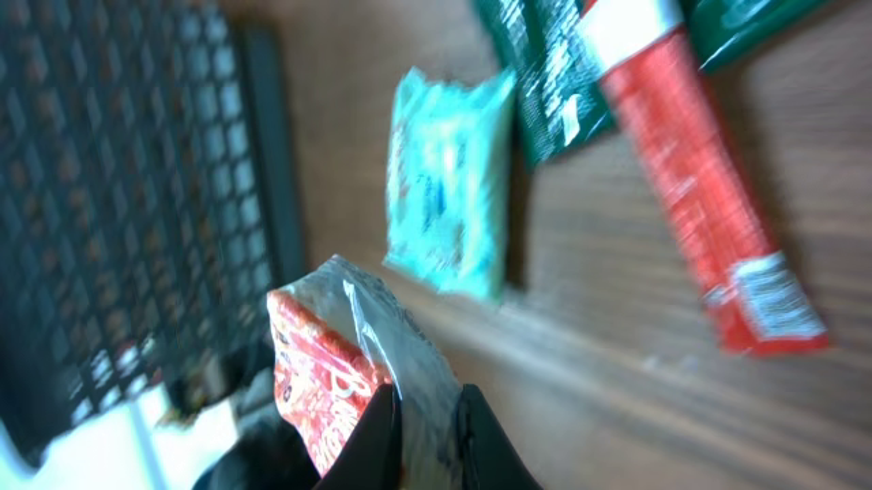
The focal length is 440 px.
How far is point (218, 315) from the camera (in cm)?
44.2
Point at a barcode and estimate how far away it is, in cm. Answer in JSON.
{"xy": [777, 305], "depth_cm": 15.1}
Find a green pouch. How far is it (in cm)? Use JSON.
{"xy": [532, 26], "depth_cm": 19.2}
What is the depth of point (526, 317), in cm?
25.7
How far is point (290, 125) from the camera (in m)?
0.44
